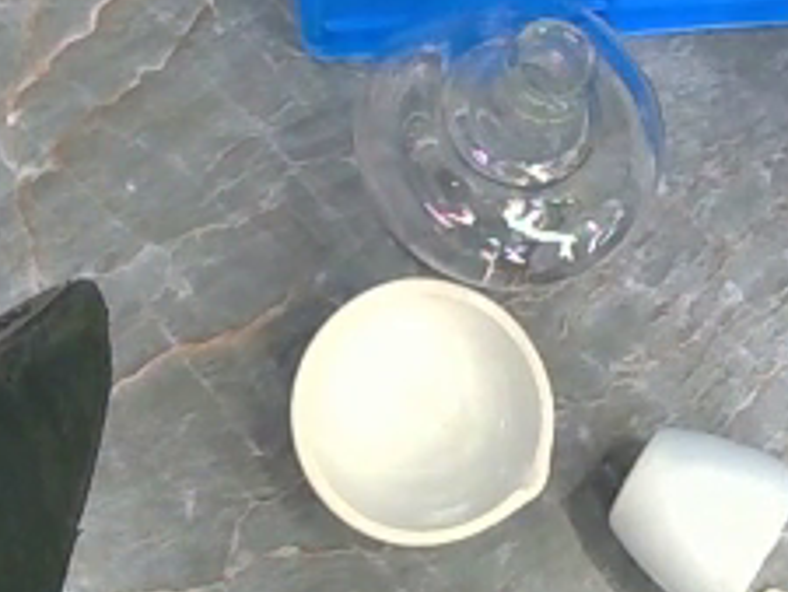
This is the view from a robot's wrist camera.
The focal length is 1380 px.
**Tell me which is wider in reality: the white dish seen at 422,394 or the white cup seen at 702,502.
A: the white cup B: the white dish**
B

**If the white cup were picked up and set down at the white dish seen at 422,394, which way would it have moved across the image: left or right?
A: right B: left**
B

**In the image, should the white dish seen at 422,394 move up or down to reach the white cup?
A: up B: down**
B

